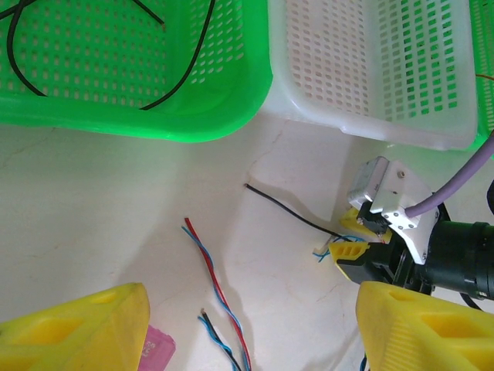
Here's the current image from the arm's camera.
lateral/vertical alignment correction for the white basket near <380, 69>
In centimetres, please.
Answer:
right: 16.8 cm, up: 3.7 cm
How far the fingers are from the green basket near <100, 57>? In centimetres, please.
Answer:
23.0 cm
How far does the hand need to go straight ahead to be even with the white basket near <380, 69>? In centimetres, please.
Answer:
34.9 cm
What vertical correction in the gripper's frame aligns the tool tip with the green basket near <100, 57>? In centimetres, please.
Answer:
up: 6.0 cm
